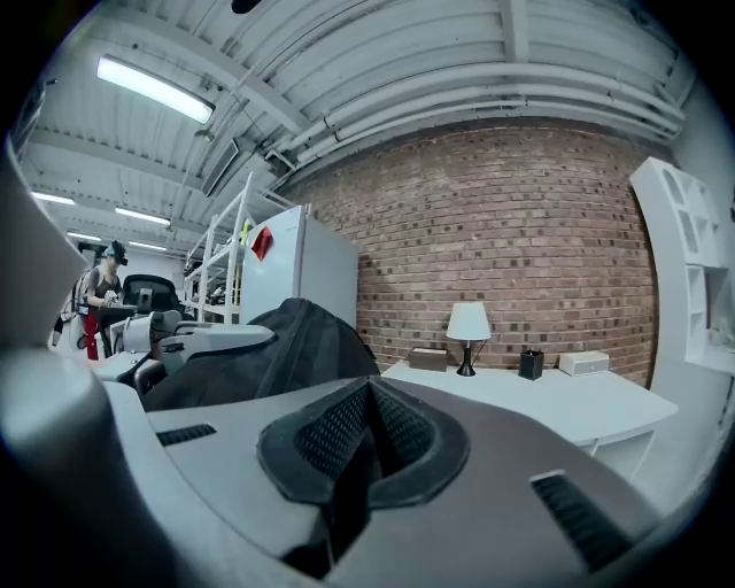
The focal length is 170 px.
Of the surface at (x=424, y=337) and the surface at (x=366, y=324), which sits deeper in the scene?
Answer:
surface at (x=366, y=324)
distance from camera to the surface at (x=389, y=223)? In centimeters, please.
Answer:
118.2
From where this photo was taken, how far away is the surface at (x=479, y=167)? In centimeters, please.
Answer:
89.2
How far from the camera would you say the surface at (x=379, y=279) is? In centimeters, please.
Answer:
118.9
